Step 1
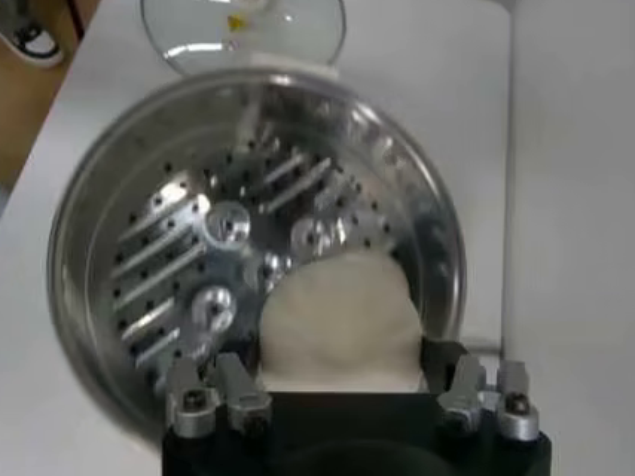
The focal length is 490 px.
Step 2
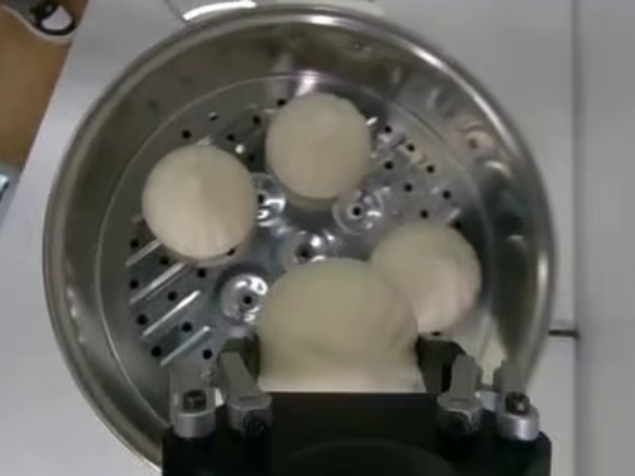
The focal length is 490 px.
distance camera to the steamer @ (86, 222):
11.9 inches
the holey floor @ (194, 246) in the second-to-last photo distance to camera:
16.0 inches
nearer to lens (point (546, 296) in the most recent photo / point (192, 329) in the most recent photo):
Point (546, 296) in the most recent photo
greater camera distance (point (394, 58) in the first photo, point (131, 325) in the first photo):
Point (394, 58) in the first photo
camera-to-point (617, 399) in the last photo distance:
17.8 inches
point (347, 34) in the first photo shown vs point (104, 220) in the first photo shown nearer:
Point (104, 220) in the first photo shown
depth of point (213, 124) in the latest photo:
14.3 inches
